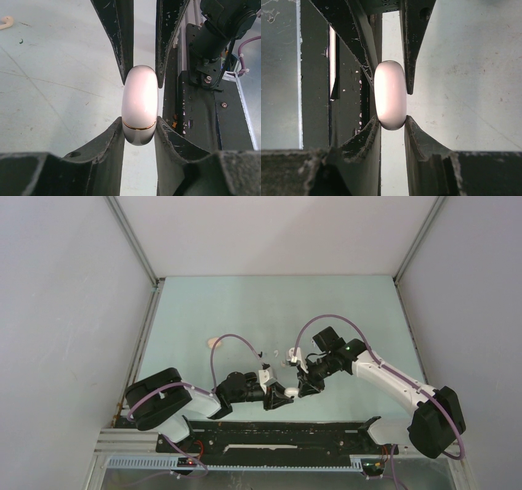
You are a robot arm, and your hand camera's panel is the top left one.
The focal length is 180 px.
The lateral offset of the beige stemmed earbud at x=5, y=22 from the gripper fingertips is 229 millimetres left.
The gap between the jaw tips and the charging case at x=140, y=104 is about 48 millimetres.
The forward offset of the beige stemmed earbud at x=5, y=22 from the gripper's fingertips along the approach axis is 210 millimetres.
